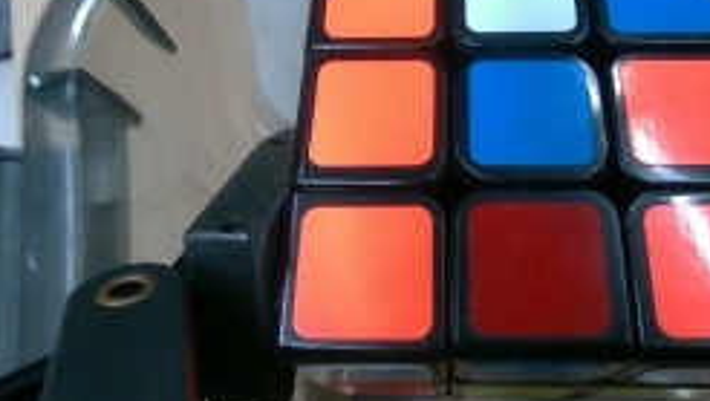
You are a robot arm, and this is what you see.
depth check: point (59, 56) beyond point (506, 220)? yes
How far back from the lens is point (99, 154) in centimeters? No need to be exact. 12 cm
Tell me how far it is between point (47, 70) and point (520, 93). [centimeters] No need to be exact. 9 cm
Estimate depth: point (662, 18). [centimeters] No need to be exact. 8 cm
